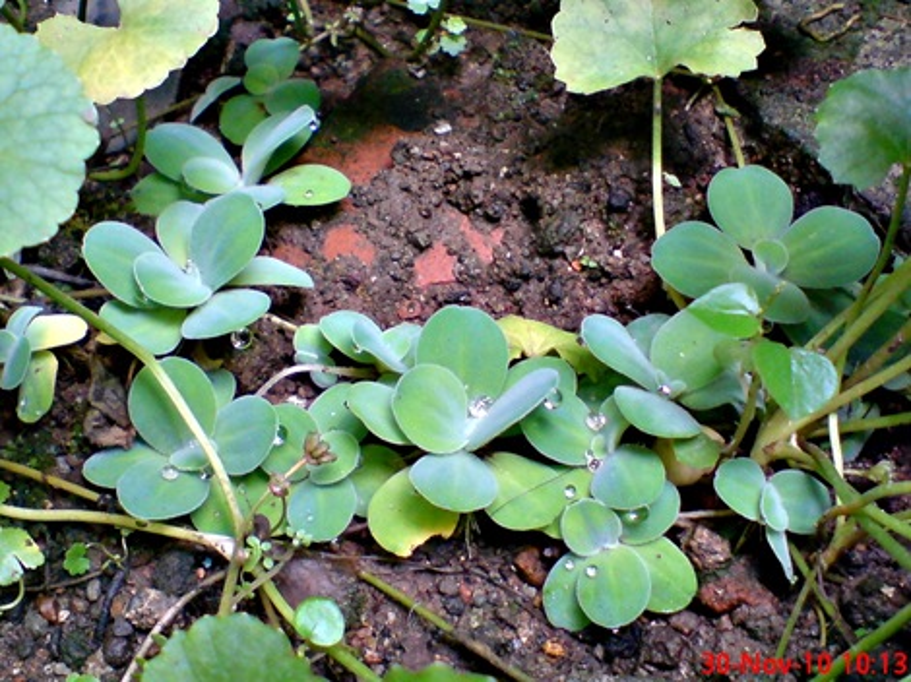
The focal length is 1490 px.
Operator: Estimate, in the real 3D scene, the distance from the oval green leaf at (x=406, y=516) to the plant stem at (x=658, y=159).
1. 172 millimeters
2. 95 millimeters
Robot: 1. 172 millimeters
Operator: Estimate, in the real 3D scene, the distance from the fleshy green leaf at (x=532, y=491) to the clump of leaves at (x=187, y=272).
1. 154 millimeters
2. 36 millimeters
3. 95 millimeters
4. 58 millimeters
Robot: 1. 154 millimeters
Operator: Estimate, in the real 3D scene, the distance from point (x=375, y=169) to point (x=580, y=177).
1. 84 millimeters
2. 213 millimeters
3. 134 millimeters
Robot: 1. 84 millimeters
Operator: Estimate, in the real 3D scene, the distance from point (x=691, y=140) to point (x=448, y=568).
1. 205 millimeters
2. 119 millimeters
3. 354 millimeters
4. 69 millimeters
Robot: 1. 205 millimeters
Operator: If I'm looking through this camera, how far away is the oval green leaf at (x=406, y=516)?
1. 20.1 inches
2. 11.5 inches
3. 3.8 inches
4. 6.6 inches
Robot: 1. 20.1 inches
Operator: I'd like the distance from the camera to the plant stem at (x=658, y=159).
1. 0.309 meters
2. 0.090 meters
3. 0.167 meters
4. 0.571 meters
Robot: 4. 0.571 meters
